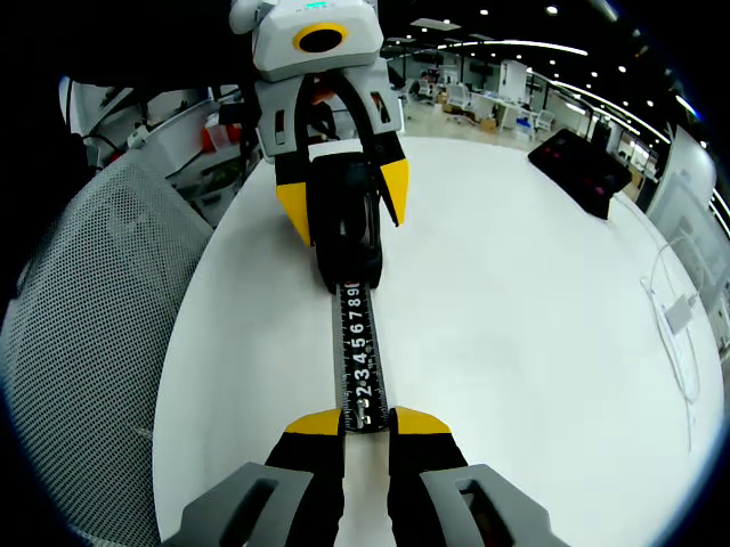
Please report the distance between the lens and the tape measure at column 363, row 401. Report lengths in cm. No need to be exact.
About 12 cm.
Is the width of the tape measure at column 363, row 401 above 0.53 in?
Yes.
